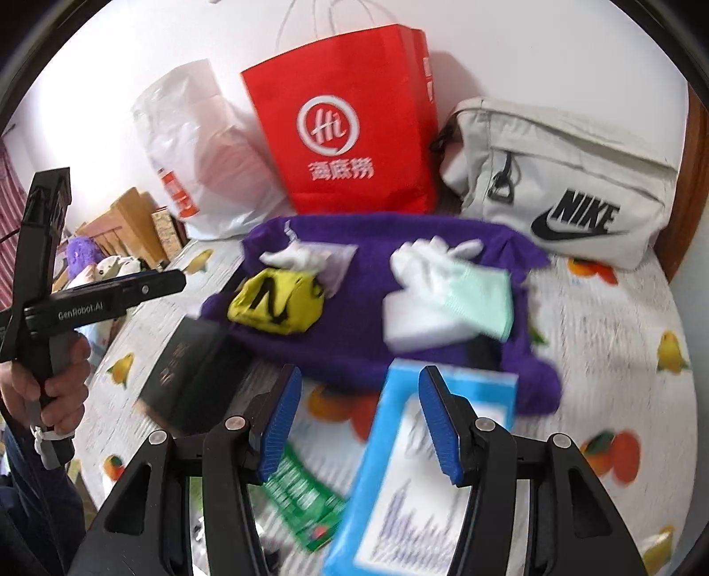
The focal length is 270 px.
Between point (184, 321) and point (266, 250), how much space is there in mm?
162

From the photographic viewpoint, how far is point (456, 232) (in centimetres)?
31.1

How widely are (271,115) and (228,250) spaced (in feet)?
0.792

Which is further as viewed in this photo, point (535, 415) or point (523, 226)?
point (523, 226)

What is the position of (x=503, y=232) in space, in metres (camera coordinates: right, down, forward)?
(0.166, -0.080, 0.278)

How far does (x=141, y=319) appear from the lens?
377mm

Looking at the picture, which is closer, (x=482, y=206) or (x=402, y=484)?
(x=402, y=484)

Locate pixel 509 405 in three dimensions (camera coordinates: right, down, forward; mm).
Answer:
(94, 66, 146)

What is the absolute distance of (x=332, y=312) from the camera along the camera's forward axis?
0.968ft

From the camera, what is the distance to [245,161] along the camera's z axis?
0.370m

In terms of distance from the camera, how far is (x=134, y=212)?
0.669 m

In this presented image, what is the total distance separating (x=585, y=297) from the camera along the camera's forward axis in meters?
0.241

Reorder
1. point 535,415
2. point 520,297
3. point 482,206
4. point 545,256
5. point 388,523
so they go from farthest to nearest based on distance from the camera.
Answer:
point 482,206
point 545,256
point 520,297
point 535,415
point 388,523

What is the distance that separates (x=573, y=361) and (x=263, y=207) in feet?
1.577

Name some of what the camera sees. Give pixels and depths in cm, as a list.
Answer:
- grey Nike pouch (563,186): 22.1 cm
- green packet (301,496): 17.9 cm
- blue box (403,509): 12.0 cm
- purple cloth (364,350): 25.8 cm

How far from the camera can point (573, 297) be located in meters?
0.245

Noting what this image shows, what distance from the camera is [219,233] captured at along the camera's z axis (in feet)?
1.411

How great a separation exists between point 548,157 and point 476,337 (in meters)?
0.217
